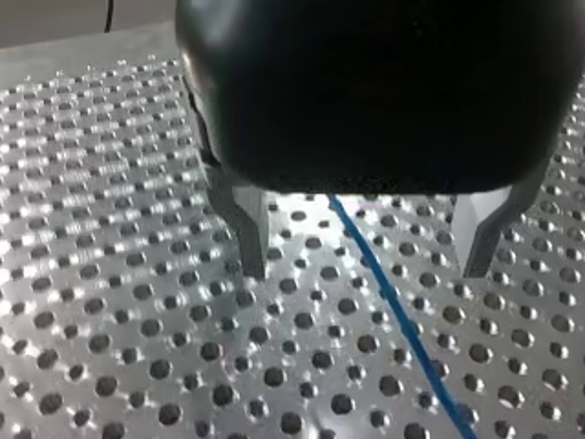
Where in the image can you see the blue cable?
(386, 295)

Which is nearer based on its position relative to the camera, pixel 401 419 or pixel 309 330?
pixel 401 419

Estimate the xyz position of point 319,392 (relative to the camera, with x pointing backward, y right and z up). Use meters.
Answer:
(-0.208, 0.010, -0.065)

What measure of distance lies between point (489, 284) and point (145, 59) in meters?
0.277

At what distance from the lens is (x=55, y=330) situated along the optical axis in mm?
233

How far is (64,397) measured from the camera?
211mm

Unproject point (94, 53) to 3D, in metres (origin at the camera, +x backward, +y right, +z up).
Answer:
(-0.398, -0.137, 0.114)

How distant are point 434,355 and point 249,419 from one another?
0.076 metres

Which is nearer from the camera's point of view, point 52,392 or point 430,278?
point 52,392

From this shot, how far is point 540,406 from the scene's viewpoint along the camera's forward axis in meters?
0.201

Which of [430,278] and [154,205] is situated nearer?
[430,278]

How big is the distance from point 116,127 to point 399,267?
19.0 centimetres

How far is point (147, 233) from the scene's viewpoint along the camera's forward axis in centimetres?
27.1

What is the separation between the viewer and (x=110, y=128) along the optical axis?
1.092ft

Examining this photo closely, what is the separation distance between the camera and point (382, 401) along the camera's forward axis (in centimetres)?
20.4

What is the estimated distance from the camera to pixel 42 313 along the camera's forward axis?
239 mm

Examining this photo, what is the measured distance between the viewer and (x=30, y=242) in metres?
0.270

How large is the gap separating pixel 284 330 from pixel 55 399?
8.9 centimetres
